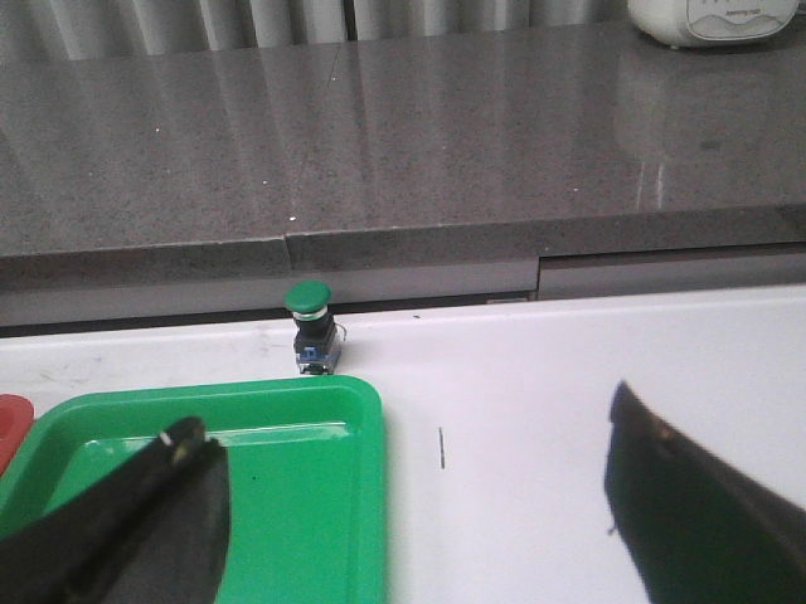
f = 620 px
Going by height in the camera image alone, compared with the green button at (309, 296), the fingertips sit lower.
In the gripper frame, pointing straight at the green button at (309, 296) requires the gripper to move down.
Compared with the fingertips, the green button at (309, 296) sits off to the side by 7.7 centimeters to the left.
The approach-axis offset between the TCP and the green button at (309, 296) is 36.2 centimeters.
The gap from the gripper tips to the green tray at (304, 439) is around 36.6 centimeters.
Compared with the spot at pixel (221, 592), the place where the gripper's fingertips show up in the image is higher.
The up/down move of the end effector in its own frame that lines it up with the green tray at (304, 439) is 19.9 centimeters down.
